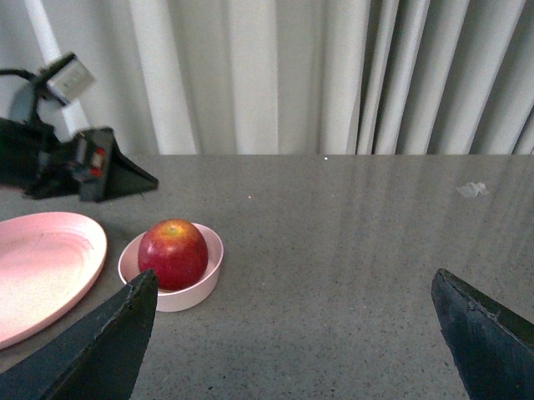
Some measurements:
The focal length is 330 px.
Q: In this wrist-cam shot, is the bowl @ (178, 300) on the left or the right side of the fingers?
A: Left, no doubt.
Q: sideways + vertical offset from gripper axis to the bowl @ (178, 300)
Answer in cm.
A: The alignment correction needed for the bowl @ (178, 300) in the gripper's own frame is 10.2 centimeters left and 19.6 centimeters down.
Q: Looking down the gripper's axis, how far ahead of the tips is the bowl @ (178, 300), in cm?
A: 17.8 centimeters ahead.
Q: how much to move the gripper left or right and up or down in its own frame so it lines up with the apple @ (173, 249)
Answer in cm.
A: Move the gripper 10.7 centimeters left and 14.6 centimeters down.
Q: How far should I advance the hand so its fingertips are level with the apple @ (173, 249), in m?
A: The apple @ (173, 249): 0.201 meters.
